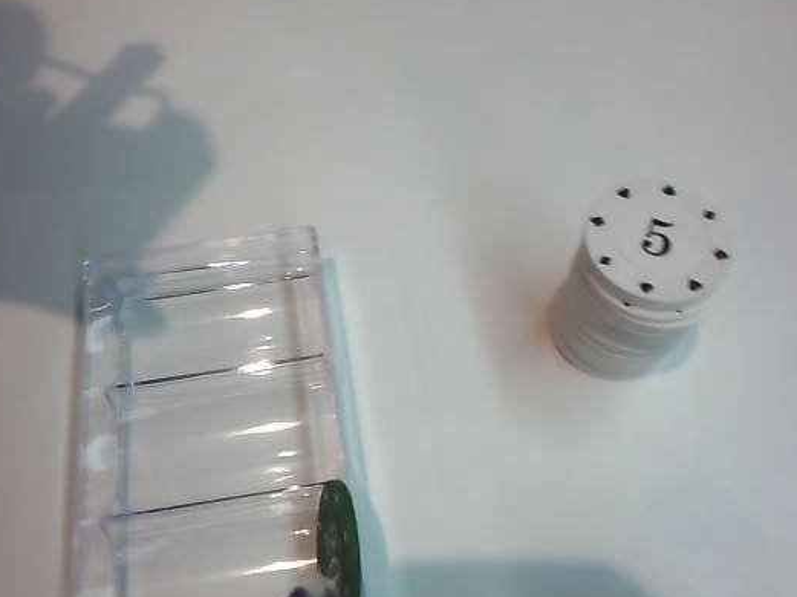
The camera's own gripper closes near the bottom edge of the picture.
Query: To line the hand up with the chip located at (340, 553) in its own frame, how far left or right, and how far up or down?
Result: Left 0.1 in / down 2.4 in
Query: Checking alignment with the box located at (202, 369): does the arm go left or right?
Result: Left
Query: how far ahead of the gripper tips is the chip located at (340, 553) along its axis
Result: Approx. 2.2 in
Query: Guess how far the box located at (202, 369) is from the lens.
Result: Approx. 9.2 in
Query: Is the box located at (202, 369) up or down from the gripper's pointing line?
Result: Down
